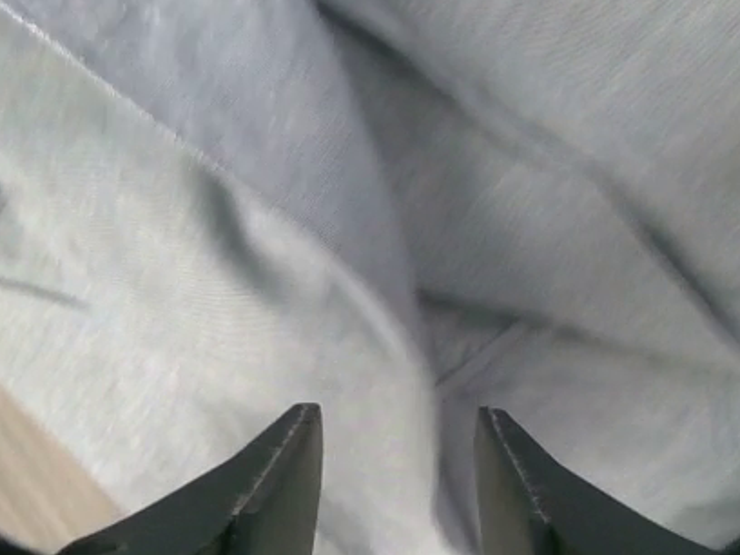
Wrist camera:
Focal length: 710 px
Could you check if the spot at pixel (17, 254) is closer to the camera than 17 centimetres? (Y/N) N.
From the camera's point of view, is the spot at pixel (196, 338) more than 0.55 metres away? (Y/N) N.
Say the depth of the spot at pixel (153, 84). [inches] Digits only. 6.8
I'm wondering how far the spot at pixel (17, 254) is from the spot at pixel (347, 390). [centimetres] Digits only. 13.6
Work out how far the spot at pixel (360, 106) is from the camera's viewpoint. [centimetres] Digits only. 20.7
